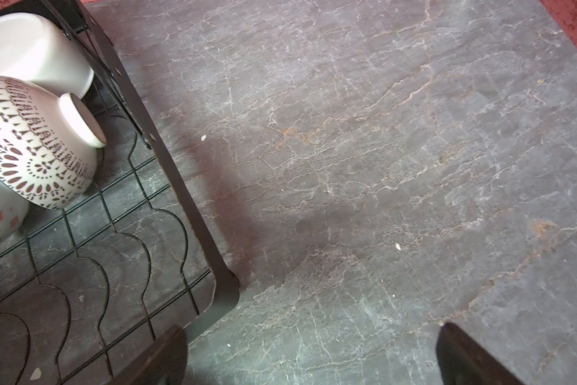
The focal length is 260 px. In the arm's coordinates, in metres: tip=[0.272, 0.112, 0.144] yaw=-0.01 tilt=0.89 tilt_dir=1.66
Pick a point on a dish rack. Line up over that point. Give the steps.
Dish rack: at (81, 294)
Where the gripper would land: (325, 324)
Error right in the image ≈ -0.223 m
Error up in the image ≈ 0.024 m
Image right, in the arm's axes = (cos(yaw), sin(yaw)) = (cos(-0.01), sin(-0.01)) = (1.000, -0.010)
Image up, in the arm's axes = (-sin(yaw), cos(yaw)) = (0.010, 1.000)
Move = error right × image right + error up × image up = -0.223 × (1.000, -0.010) + 0.024 × (0.010, 1.000) = (-0.223, 0.026) m
New position = tip + move = (0.272, 0.112) + (-0.223, 0.026) = (0.049, 0.138) m
Length of the move = √((-0.223)² + 0.026²) = 0.225 m
Lined up before moving (within 0.02 m)? 0.225 ≥ 0.02, so no
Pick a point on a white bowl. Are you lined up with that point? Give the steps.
White bowl: at (19, 46)
Where the gripper would land: (325, 324)
Error right in the image ≈ -0.290 m
Error up in the image ≈ 0.235 m
Image right, in the arm's axes = (cos(yaw), sin(yaw)) = (cos(-0.01), sin(-0.01)) = (1.000, -0.010)
Image up, in the arm's axes = (-sin(yaw), cos(yaw)) = (0.010, 1.000)
Move = error right × image right + error up × image up = -0.290 × (1.000, -0.010) + 0.235 × (0.010, 1.000) = (-0.288, 0.238) m
New position = tip + move = (0.272, 0.112) + (-0.288, 0.238) = (-0.016, 0.350) m
Length of the move = √((-0.288)² + 0.238²) = 0.374 m
Lined up (within 0.02 m)? 0.374 ≥ 0.02, so no
